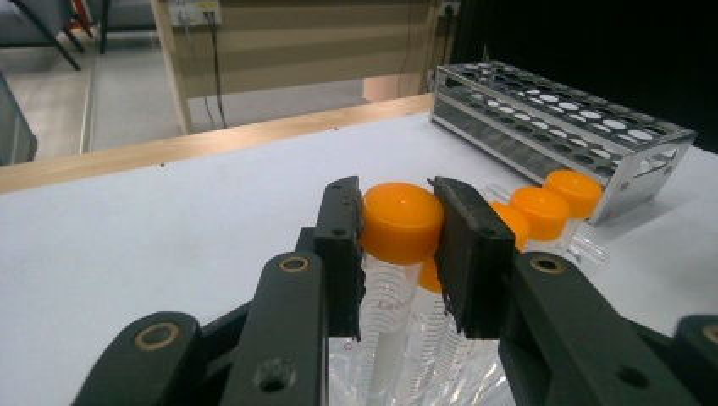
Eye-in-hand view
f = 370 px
Query: From this photo, how wide is the orange cap at (402, 210)?
1) 0.040 m 2) 0.080 m 3) 0.160 m 4) 0.020 m
Result: 4
Query: The perforated rack at (544, 126) and the orange cap at (402, 210): distance?
1) 0.155 m 2) 0.076 m 3) 0.316 m
Result: 3
Query: Where along the depth axis is the orange cap at (402, 210), counting from the camera?
1) 0.155 m 2) 0.064 m 3) 0.100 m
Result: 3
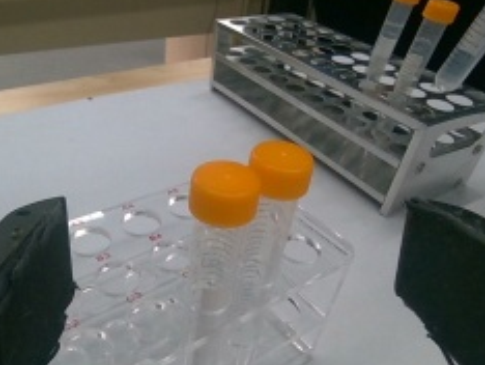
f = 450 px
Query: The orange cap at (222, 191) and the perforated rack at (407, 150): distance?
1) 0.222 m 2) 0.135 m 3) 0.366 m
Result: 1
Query: Where along the depth axis is the orange cap at (222, 191), counting from the camera?
1) 0.128 m 2) 0.035 m 3) 0.083 m 4) 0.054 m
Result: 1
